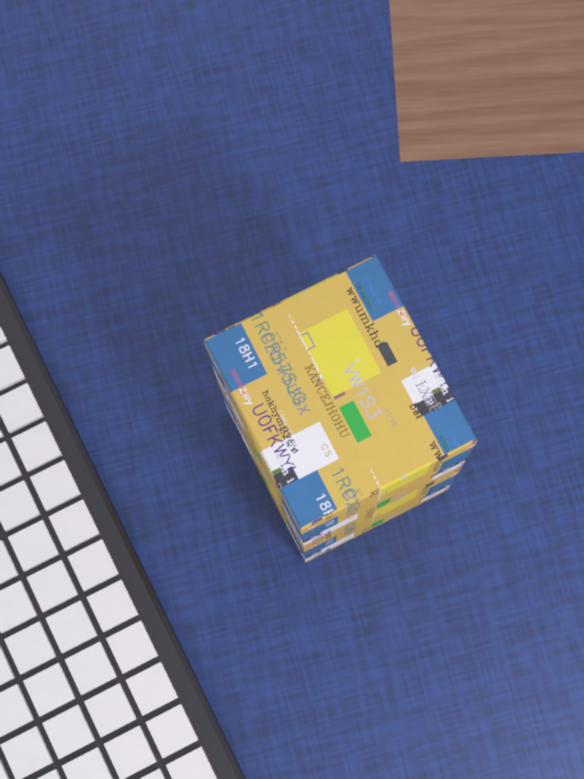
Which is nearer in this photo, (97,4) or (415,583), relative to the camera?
(415,583)

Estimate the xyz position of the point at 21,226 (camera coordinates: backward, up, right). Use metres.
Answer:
(-0.627, 0.075, -0.124)

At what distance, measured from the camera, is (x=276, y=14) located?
2.122 feet

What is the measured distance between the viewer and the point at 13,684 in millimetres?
569

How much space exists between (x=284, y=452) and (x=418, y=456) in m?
0.047

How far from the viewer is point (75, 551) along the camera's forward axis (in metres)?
0.581

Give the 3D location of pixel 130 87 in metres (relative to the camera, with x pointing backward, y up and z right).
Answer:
(-0.641, 0.141, -0.075)

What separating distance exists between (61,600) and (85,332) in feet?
0.398

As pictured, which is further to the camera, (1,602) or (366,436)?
(1,602)

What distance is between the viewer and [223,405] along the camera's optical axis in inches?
23.90

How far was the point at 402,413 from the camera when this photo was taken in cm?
48.1

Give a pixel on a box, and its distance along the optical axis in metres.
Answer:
(341, 407), 0.482 metres

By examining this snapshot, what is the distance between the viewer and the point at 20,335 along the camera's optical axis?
1.974ft

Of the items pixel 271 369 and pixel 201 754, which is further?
pixel 201 754

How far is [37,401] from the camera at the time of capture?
595mm

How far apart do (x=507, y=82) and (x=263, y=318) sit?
218mm

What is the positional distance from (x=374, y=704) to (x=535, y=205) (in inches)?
9.21

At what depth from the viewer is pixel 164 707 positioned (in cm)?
56.6
